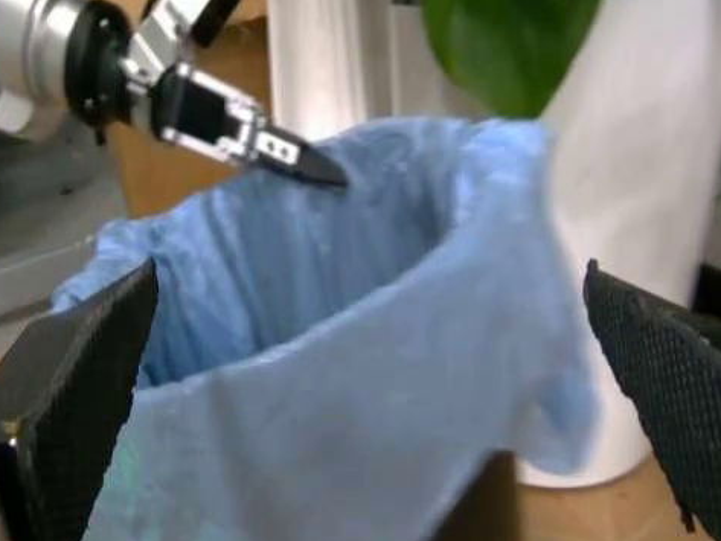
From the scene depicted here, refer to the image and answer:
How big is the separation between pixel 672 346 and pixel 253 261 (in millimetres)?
274

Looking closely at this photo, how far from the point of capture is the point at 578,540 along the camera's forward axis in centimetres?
54.1

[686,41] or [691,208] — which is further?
[691,208]

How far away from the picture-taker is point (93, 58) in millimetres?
346

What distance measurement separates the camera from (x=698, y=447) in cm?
9.2

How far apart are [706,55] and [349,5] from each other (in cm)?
49.8

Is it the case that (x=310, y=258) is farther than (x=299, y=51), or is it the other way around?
(x=299, y=51)

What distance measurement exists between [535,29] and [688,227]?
26.7 centimetres

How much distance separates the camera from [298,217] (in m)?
0.35

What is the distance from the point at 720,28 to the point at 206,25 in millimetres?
415

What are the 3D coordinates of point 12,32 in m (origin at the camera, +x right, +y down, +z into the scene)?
(-0.252, -0.129, 0.333)

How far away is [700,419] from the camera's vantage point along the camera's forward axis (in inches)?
3.56

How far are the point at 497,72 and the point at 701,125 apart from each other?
0.722 feet

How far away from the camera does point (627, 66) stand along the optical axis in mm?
428

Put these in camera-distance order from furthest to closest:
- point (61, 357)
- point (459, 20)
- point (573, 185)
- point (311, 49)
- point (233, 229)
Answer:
1. point (311, 49)
2. point (573, 185)
3. point (459, 20)
4. point (233, 229)
5. point (61, 357)

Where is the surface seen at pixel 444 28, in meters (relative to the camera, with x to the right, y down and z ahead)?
(0.067, -0.148, 0.407)

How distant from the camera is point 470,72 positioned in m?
0.40

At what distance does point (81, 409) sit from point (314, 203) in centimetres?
28.1

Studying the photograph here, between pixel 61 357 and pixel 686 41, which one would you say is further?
pixel 686 41

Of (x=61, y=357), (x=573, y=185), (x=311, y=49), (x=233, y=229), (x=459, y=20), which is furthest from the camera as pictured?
(x=311, y=49)

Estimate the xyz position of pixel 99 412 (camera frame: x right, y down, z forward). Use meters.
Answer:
(-0.049, 0.020, 0.089)

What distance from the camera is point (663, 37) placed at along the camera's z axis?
1.364ft

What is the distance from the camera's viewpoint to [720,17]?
1.378ft
